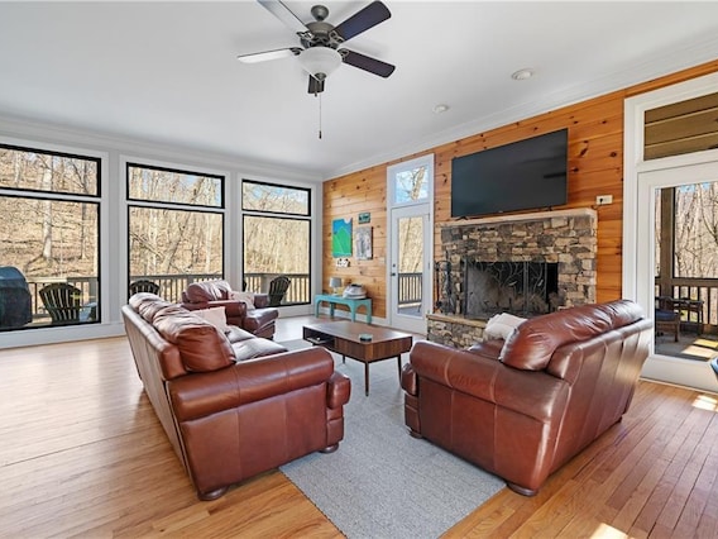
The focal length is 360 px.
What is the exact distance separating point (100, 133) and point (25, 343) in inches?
122

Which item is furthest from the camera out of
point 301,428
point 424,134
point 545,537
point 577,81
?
point 424,134

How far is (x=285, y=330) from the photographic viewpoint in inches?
233

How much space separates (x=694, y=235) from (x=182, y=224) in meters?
6.75

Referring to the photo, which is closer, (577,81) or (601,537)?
(601,537)

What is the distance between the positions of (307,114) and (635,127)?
3.56 m

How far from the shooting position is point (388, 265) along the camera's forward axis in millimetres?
6341

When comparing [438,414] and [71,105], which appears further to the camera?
[71,105]

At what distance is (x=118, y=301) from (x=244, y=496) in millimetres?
4872

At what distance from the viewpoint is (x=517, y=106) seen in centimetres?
443

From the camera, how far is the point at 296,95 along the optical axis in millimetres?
4079

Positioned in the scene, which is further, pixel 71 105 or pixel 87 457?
pixel 71 105

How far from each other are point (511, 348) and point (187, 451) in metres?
1.67

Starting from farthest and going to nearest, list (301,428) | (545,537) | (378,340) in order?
(378,340) → (301,428) → (545,537)

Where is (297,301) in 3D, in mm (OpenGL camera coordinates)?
(-1321, -689, -7747)

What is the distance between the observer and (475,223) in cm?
478

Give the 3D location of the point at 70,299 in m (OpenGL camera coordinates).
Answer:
(-4.22, -0.43, -5.20)

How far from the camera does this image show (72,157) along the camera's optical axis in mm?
5179

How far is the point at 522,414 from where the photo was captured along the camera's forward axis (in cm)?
178

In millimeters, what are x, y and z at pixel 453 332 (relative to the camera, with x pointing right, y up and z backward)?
(1198, -798, -4656)

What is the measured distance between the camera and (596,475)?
206cm

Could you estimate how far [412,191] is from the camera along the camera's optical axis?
5.93 metres

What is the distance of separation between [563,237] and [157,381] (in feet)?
13.2
